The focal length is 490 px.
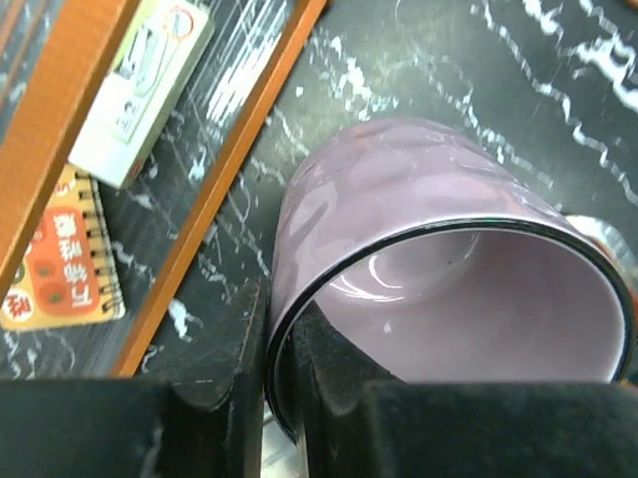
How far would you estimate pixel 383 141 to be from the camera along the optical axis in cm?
14.6

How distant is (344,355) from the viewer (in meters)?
0.088

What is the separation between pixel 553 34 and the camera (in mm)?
307

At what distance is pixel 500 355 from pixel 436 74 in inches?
8.17

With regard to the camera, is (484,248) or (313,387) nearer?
(313,387)

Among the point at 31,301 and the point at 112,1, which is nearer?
the point at 112,1

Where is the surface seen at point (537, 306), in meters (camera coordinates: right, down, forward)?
(0.064, 0.020, 0.148)

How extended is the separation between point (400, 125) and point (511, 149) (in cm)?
18.9

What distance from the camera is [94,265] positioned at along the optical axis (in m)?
0.306

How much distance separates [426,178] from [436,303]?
0.075m

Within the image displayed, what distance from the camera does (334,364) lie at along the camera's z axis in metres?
0.083

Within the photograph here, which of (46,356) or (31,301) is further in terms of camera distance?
(46,356)

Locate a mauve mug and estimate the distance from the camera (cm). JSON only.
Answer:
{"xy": [444, 265], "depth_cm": 18.1}

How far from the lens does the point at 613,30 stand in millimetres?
307

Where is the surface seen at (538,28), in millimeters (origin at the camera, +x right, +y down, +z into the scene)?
(135, -130, 306)

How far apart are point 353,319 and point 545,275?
65 millimetres

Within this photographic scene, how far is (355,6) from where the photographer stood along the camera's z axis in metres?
0.301

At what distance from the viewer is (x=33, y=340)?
33.0 cm
